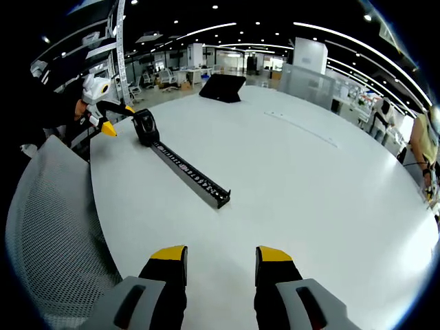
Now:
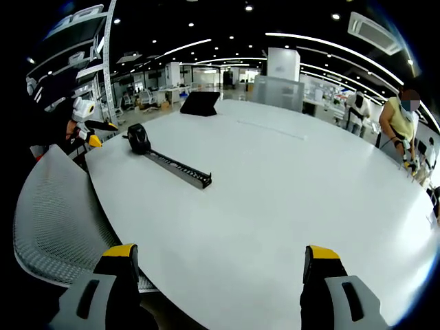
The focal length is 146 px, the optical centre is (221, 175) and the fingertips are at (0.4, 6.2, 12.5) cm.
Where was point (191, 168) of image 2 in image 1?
[205, 177]
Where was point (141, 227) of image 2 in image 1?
[141, 249]
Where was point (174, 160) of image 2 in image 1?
[185, 161]
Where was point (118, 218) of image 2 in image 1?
[115, 233]
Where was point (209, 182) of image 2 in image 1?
[226, 200]
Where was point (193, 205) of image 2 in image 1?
[204, 231]
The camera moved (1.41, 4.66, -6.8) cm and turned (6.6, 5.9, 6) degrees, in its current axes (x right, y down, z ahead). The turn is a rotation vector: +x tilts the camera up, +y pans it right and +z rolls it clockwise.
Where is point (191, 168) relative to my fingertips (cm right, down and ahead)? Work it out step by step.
In image 1: (205, 177)
Lens distortion: small
Corrected for the turn = (205, 177) rotated by (-6.6, -5.9, -6) degrees = (191, 197)
Disparity in y = 197 - 168 = 29 px
Pixels from centre = 197 - 175 = 22 px
Depth = (focal length * move down - pixels from centre * move ahead) / disparity = (146 * 4.66 - 22 * (-6.8)) / 29 = (680.36 - (-149.6)) / 29 = 829.96 / 29 = 28.6 cm
Right of the camera = (x - centre x) * depth / focal length = (191 - 221) * 28.6 / 146 = -5.9 cm
Down from the camera = (y - centre y) * depth / focal length = (168 - 175) * 28.6 / 146 = -1.4 cm
Offset = (right, down, depth) - fingertips = (-5.9, -1.4, 28.6) - (0.4, 6.2, 12.5) = (-6.3, -7.6, 16.1) cm
Between the fingers? no
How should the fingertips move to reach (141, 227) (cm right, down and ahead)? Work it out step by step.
In image 1: (141, 249)
Lens distortion: too large to triangulate
Estimated depth: about 19.5 cm
Right of the camera: about -12.6 cm
Down from the camera: about 8.2 cm
Offset = (right, down, depth) - fingertips = (-12.6, 8.2, 19.5) - (0.4, 6.2, 12.5) = (-13.0, 2.0, 7.0) cm
Between the fingers? no
